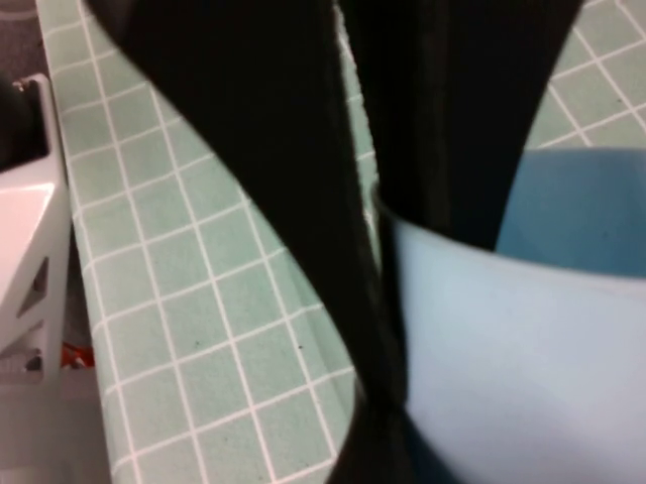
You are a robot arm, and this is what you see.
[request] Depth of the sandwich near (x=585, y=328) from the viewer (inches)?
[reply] This photo doesn't show any sandwich.
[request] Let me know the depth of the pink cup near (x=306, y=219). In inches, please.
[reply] No pink cup in view, so I can't say.
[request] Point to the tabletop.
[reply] (x=202, y=301)
